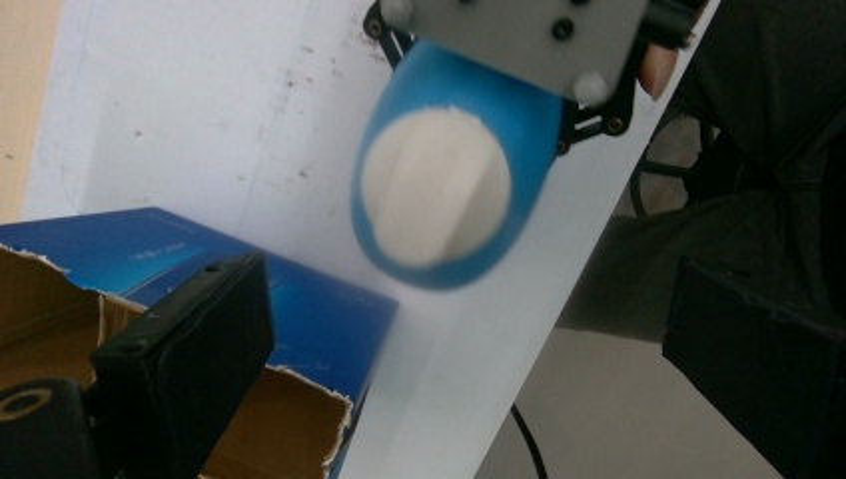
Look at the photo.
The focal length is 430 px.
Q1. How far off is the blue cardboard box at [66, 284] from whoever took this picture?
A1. Approx. 0.345 m.

